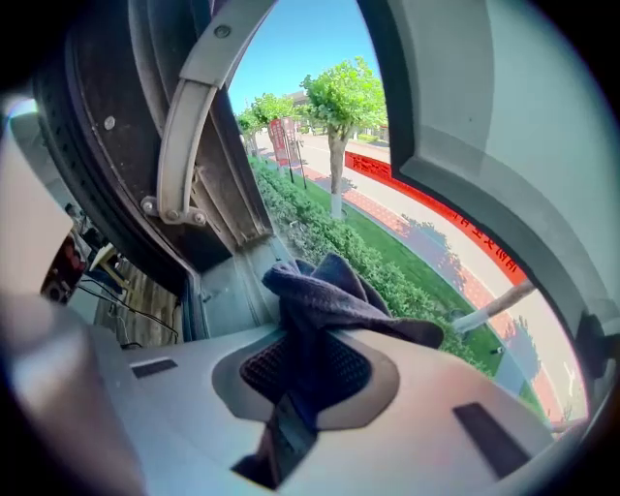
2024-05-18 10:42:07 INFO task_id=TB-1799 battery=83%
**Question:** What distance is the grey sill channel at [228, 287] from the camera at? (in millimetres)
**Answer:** Roughly 134 mm from the viewpoint.

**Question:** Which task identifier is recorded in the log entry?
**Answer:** TB-1799

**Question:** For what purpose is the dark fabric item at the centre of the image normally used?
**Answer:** Wiping or cleaning surfaces

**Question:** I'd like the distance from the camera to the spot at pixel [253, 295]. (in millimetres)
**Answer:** It's 131 mm away.

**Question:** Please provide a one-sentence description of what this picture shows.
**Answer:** A gripper-mounted camera shows a dark, bunched cloth near the sill of an open window, with trees, a hedge and a paved path visible outside in bright sunlight.

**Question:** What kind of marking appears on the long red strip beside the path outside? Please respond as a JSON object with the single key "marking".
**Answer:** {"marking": "dark written characters"}

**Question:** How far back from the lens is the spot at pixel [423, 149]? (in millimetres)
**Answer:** 144 mm, roughly.

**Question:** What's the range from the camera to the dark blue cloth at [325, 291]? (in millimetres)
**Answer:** I'd say 94 mm.

